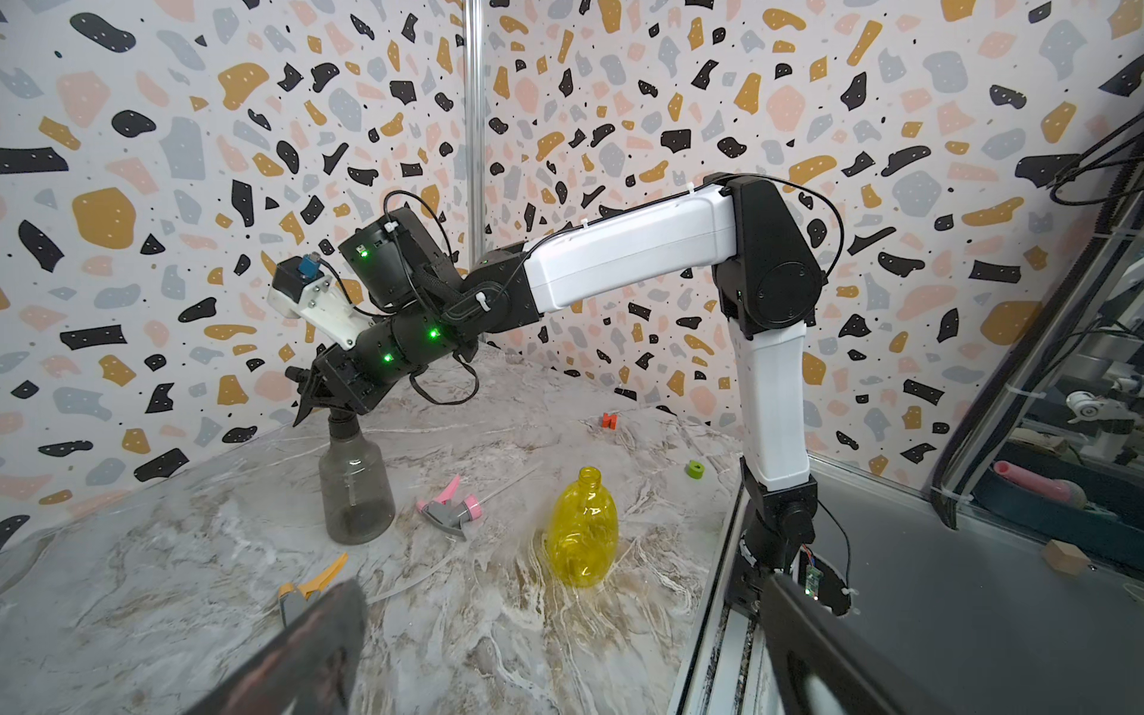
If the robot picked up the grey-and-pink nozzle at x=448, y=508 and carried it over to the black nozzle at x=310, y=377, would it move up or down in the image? up
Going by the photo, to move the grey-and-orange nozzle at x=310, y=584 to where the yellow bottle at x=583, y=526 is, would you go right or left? right
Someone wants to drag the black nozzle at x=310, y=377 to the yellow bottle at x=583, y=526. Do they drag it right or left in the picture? right
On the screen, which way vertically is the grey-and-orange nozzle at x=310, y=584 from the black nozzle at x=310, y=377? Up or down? down
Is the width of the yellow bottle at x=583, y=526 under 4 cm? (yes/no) no
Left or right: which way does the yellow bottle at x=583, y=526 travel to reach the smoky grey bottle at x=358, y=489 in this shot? left
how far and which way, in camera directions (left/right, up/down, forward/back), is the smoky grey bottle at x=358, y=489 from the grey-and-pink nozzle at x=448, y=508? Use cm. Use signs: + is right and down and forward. -8.8, -4.5, -7.4
